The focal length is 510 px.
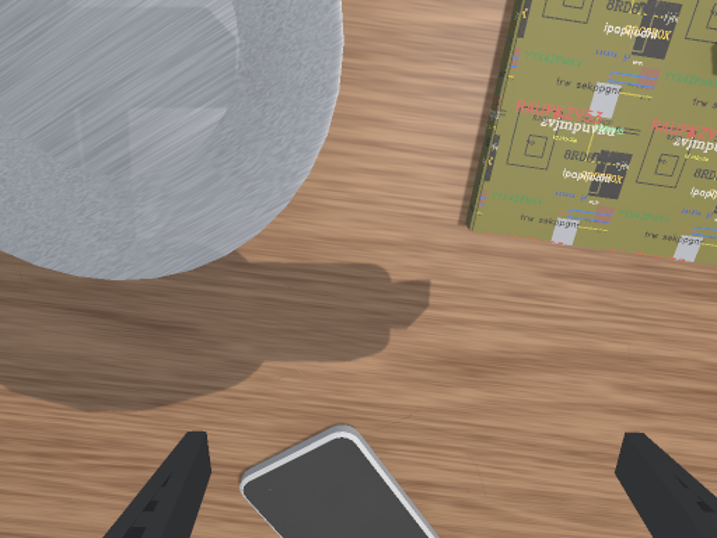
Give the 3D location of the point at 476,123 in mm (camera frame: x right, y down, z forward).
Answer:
(46, -56, 196)

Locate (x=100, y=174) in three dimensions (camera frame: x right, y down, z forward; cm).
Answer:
(-10.2, -3.7, 20.1)

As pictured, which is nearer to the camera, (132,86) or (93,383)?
(132,86)

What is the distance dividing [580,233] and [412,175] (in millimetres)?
70

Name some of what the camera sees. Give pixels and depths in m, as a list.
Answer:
- plate (157, 126): 0.194 m

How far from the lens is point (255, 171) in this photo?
0.190 meters

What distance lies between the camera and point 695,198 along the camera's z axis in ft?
0.639

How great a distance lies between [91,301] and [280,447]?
11.3 cm

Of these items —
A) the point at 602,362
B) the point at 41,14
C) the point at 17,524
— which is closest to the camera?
the point at 41,14

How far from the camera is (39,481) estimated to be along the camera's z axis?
0.870 ft

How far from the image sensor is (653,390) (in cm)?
24.0

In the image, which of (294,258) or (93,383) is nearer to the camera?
(294,258)

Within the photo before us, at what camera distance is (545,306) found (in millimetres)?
224

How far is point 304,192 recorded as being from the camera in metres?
0.207

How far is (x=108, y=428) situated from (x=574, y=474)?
0.773 ft

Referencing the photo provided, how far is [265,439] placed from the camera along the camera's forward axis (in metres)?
0.253

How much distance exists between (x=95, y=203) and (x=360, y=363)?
5.14 inches

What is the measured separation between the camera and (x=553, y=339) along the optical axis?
231 mm
